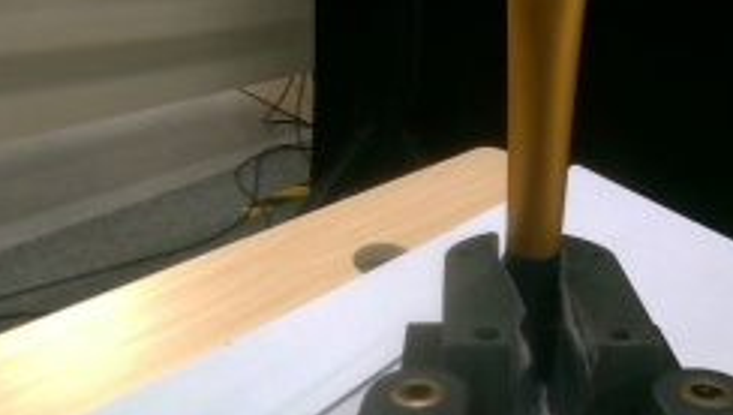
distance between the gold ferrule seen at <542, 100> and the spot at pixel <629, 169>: 48.0 inches.
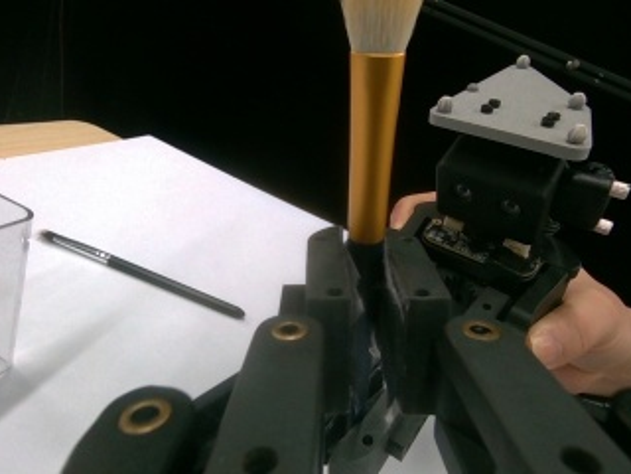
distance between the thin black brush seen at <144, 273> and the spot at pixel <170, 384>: 3.7 inches.
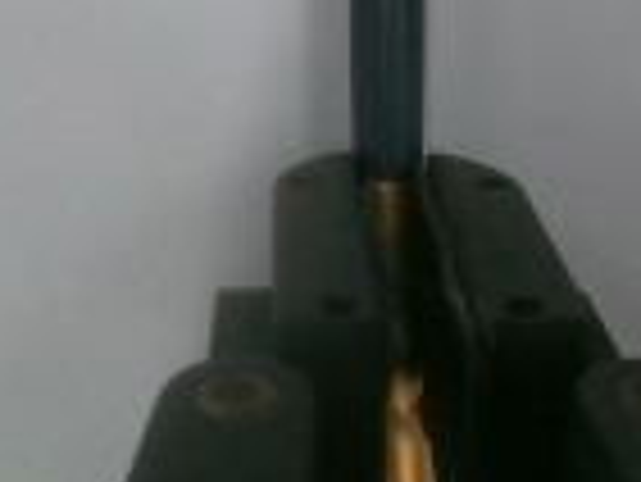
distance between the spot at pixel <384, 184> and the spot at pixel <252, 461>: 1.5 inches.
